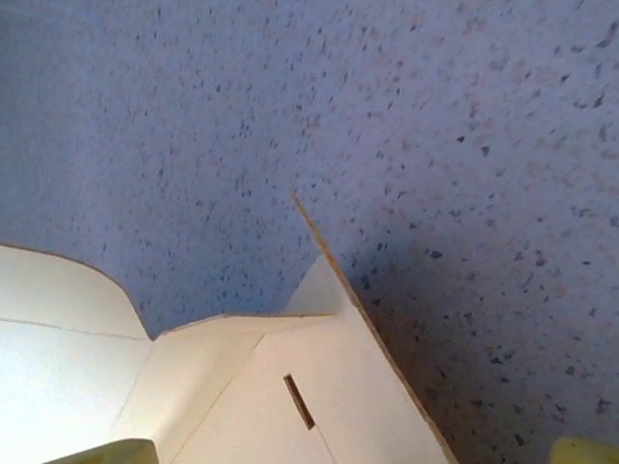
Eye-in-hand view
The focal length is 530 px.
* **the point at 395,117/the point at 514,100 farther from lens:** The point at 395,117
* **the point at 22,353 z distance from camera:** 6.3 in
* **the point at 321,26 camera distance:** 7.5 in
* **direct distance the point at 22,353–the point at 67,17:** 12.9 in
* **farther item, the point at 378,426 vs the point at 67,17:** The point at 67,17
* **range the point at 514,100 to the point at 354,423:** 3.9 in
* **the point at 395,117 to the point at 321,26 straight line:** 2.0 in
